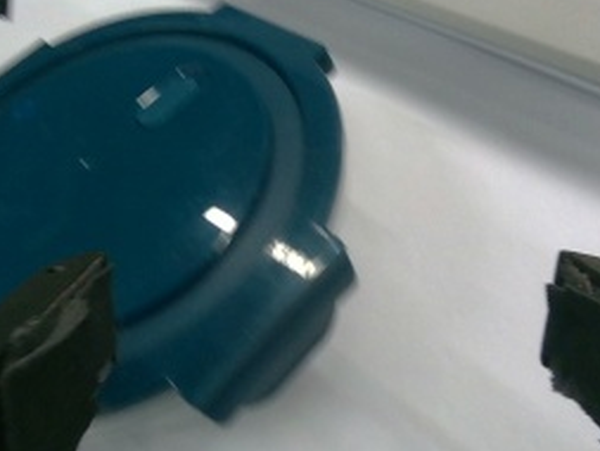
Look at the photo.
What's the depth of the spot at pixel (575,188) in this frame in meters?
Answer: 0.198
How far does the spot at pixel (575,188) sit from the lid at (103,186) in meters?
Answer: 0.168
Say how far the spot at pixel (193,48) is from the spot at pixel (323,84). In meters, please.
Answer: 0.049
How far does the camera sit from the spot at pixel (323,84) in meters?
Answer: 0.155
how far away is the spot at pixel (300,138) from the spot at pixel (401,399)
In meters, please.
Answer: 0.090
